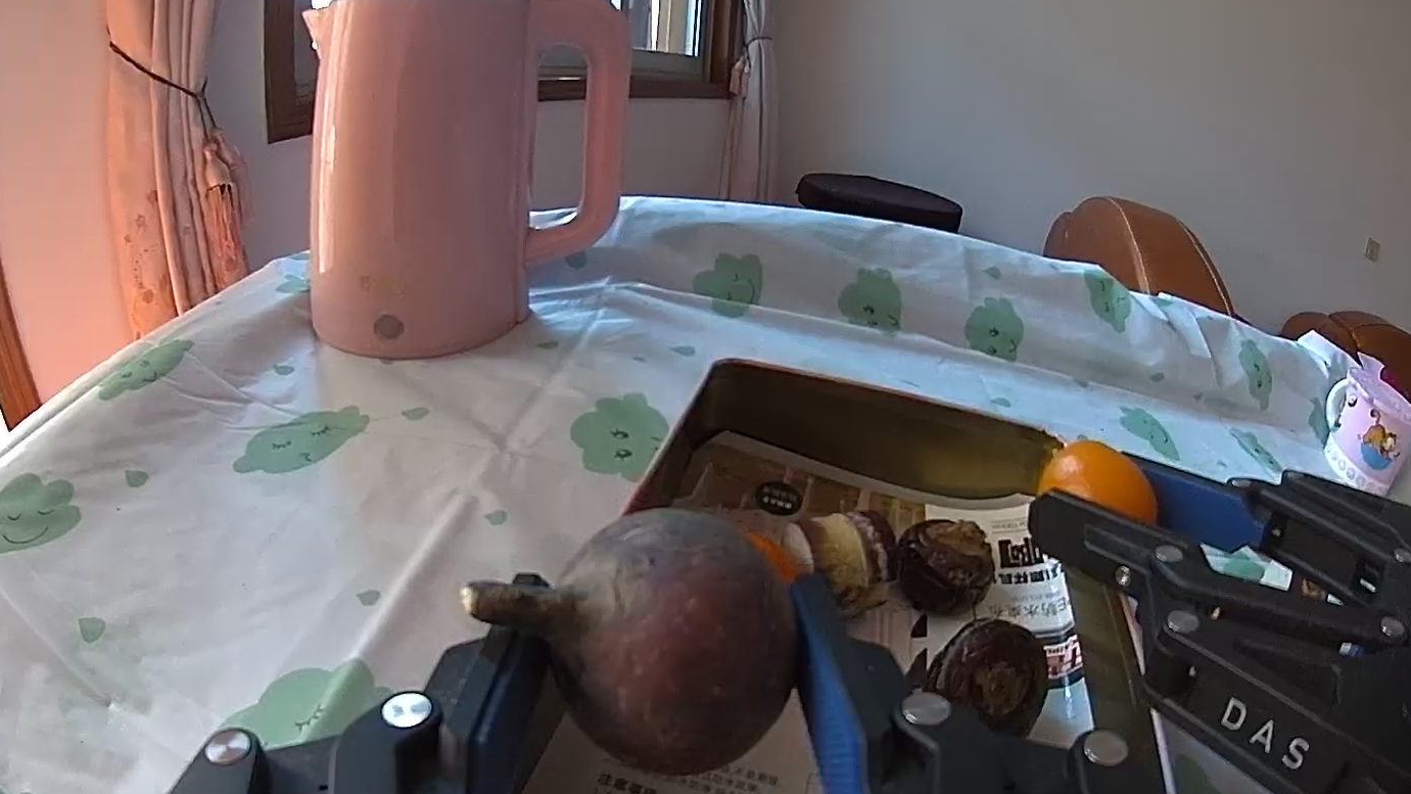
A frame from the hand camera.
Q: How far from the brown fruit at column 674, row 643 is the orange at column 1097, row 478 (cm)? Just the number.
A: 13
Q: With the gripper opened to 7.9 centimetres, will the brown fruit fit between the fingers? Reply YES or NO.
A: YES
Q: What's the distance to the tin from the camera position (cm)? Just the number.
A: 24
